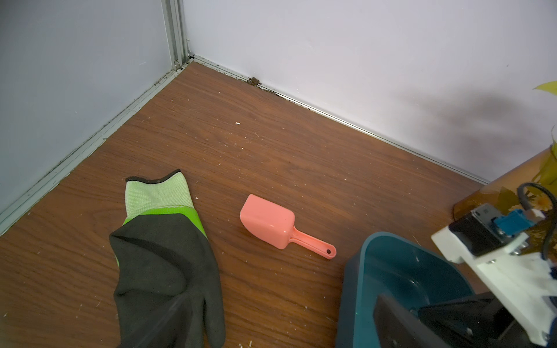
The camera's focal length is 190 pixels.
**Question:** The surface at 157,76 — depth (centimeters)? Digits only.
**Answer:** 44.9

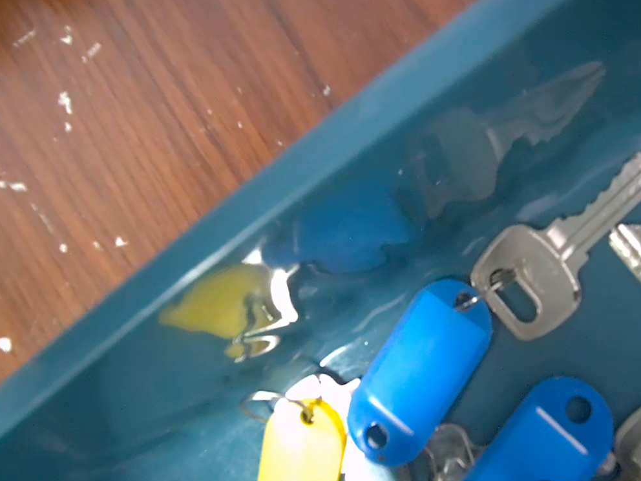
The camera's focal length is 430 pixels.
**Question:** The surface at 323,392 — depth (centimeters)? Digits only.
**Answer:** 11.5

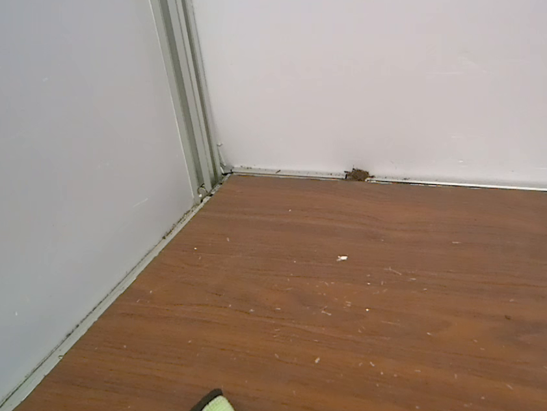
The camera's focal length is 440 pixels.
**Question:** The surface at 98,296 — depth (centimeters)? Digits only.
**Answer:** 42.1

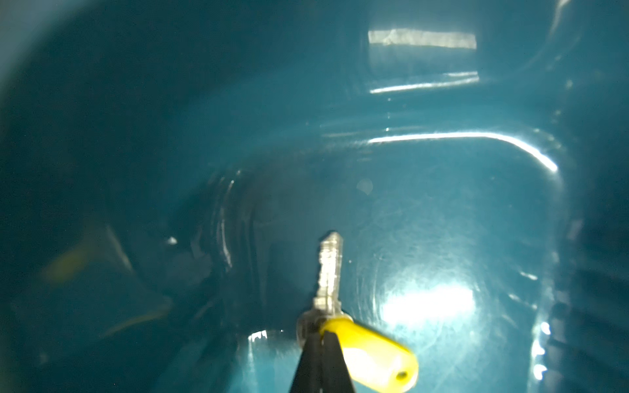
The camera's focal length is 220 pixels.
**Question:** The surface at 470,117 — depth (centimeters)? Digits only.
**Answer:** 7.6

